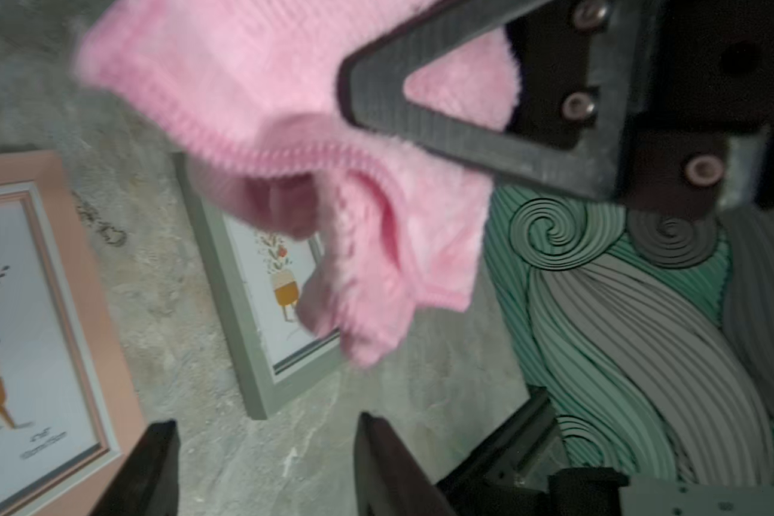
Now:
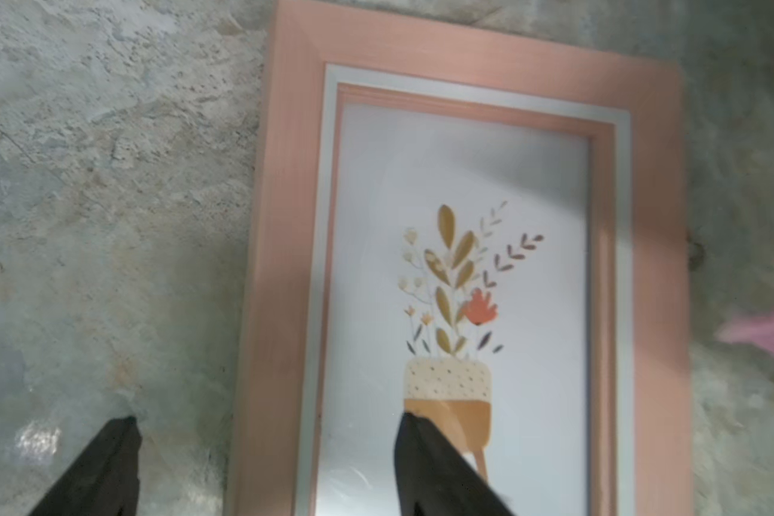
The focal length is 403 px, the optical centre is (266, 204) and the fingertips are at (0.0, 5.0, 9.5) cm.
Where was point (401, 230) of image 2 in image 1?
out of view
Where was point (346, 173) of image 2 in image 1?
out of view
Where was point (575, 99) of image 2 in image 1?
out of view
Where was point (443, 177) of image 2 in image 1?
out of view
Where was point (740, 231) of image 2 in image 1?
[142, 216]
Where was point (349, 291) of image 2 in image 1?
out of view
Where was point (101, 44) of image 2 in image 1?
out of view
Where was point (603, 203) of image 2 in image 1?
[39, 233]
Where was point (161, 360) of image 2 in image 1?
out of view
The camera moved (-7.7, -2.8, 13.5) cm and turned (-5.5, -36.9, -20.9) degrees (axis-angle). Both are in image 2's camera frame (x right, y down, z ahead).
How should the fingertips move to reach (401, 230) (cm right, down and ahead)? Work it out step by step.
Same point in image 1: out of view, so can't triangulate
Depth by eye ≈ 13.8 cm
Right of the camera = (x - centre x) × depth / focal length = (401 - 266) × 13.8 / 403 = 4.6 cm
Down from the camera = (y - centre y) × depth / focal length = (230 - 204) × 13.8 / 403 = 0.9 cm
Offset = (right, down, depth) - fingertips = (4.6, 0.9, 13.8) - (0.0, 5.0, 9.5) = (4.6, -4.1, 4.3) cm
Between the fingers? no
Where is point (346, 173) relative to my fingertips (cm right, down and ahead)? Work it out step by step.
Same point in image 1: out of view, so can't triangulate
Depth by eye ≈ 13.9 cm
Right of the camera = (x - centre x) × depth / focal length = (346 - 266) × 13.9 / 403 = 2.8 cm
Down from the camera = (y - centre y) × depth / focal length = (173 - 204) × 13.9 / 403 = -1.1 cm
Offset = (right, down, depth) - fingertips = (2.8, -1.1, 13.9) - (0.0, 5.0, 9.5) = (2.8, -6.1, 4.4) cm
Between the fingers? no
